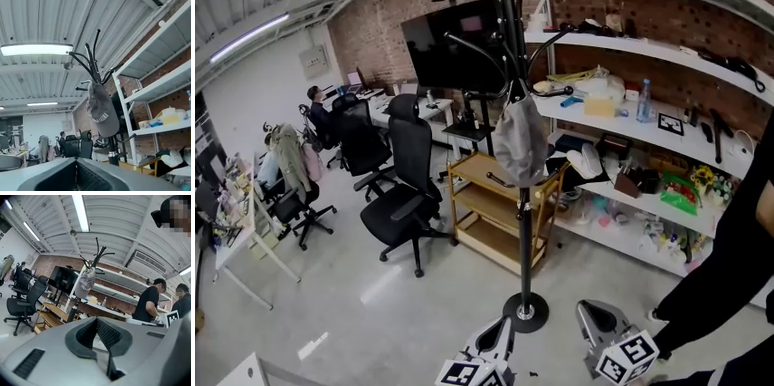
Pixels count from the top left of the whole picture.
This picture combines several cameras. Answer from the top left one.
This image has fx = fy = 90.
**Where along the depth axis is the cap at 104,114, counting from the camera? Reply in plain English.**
Looking through the camera, the cap at 104,114 is about 1.3ft away.

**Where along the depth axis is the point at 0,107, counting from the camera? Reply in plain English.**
Looking through the camera, the point at 0,107 is about 7.7ft away.

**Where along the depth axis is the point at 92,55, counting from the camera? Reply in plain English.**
Looking through the camera, the point at 92,55 is about 2.1ft away.

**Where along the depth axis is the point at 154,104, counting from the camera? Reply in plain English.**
Looking through the camera, the point at 154,104 is about 4.8ft away.

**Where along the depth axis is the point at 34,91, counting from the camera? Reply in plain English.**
Looking through the camera, the point at 34,91 is about 9.7ft away.

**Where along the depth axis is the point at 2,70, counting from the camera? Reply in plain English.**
Looking through the camera, the point at 2,70 is about 4.9ft away.

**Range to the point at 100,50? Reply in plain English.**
The point at 100,50 appears at a camera distance of 7.2ft.

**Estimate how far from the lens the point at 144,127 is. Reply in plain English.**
The point at 144,127 lies at roughly 3.6ft from the camera.

